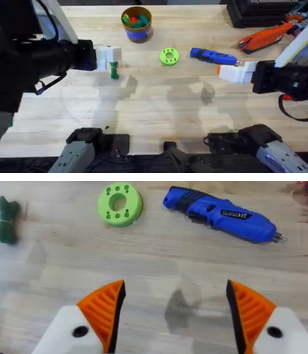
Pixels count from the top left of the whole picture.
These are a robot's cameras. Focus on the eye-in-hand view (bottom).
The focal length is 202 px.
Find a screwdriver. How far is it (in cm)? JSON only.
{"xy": [222, 217], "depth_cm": 34.6}
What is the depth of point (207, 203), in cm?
35.3
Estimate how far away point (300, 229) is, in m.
0.364
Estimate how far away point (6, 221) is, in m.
0.434
